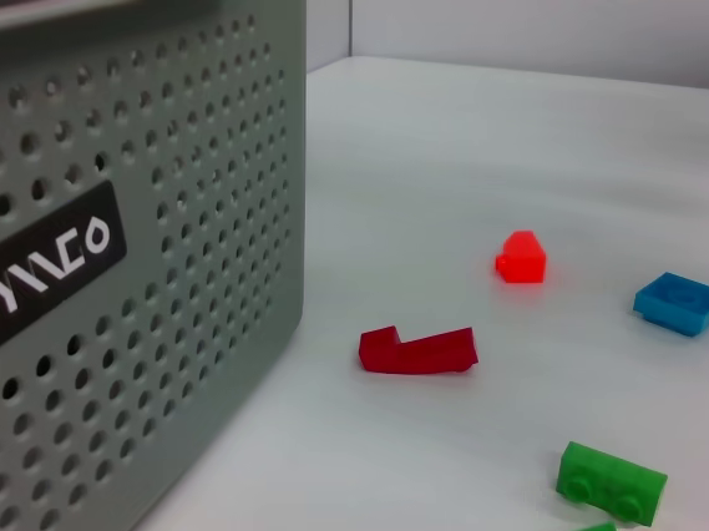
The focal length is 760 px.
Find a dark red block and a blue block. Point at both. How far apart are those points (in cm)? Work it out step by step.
Dark red block: pixel (450, 352), depth ~ 31.4 cm
Blue block: pixel (679, 304), depth ~ 34.6 cm
Gap in the image plane ~ 10.9 cm
Depth gap = 34.6 - 31.4 = 3.2 cm
Distance = sqrt(gap in the image plane**2 + depth gap**2) = sqrt(10.9**2 + 3.2**2) = 11.4 cm
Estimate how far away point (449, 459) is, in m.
0.27
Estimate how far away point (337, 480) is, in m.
0.26
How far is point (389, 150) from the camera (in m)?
0.58
